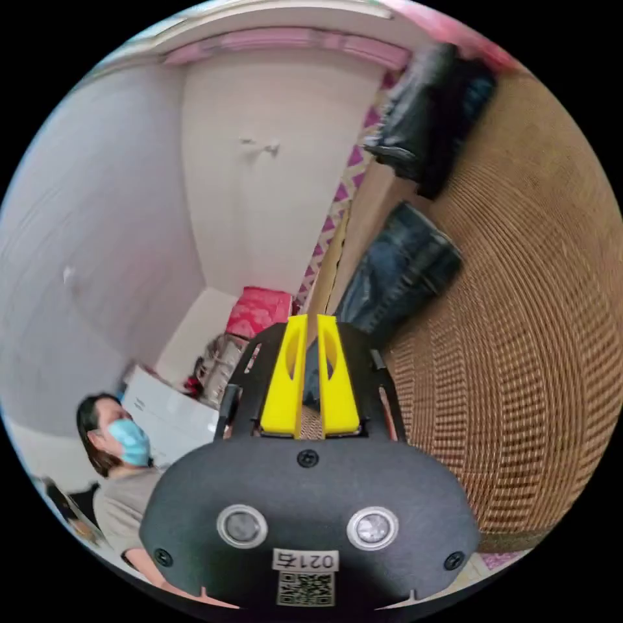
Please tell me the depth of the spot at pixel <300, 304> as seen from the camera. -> Roughly 2933 millimeters from the viewpoint.
